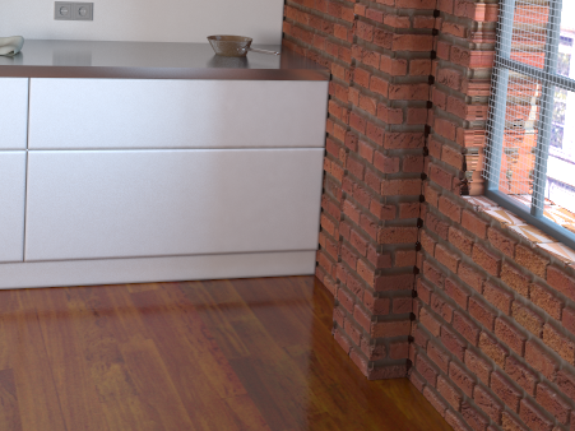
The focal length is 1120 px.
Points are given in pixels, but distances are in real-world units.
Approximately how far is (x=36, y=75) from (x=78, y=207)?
53cm

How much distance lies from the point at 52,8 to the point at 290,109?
117cm

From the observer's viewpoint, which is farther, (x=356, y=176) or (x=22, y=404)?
(x=356, y=176)

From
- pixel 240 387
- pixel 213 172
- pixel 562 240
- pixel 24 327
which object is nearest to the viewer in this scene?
pixel 562 240

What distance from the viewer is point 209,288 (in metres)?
4.52

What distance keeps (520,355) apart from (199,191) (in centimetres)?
179

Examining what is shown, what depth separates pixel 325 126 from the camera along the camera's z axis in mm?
4549

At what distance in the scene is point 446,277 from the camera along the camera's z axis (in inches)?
137

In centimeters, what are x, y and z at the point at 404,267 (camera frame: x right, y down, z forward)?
(38, 17, 371)

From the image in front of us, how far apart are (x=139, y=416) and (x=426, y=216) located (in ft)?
3.50

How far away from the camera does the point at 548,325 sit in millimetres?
2906

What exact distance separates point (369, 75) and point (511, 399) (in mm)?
1163

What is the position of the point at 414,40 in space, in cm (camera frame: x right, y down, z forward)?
(40, -55, 348)

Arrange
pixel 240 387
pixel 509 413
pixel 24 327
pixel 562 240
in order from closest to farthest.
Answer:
pixel 562 240, pixel 509 413, pixel 240 387, pixel 24 327

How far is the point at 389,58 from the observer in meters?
3.51

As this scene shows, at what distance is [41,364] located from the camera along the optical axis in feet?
12.4

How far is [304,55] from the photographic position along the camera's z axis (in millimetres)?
4829

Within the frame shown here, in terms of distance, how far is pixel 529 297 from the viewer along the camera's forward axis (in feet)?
9.85

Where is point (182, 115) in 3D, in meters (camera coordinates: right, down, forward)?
(-0.41, -0.39, 4.37)

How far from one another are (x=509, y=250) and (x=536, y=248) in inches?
5.0

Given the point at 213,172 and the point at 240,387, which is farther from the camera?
the point at 213,172

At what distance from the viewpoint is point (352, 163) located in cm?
387

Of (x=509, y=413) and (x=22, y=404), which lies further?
(x=22, y=404)
